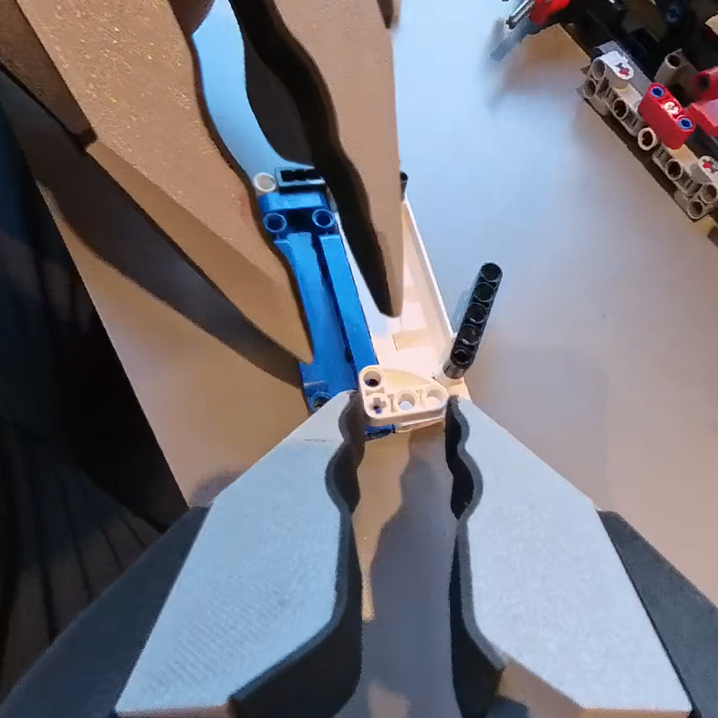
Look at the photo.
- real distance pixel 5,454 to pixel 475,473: 0.248 m
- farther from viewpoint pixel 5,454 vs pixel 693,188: Pixel 5,454
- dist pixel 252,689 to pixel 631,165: 0.229 m
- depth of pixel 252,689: 0.060 m
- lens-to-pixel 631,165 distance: 0.219 m
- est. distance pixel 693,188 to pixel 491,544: 0.185 m
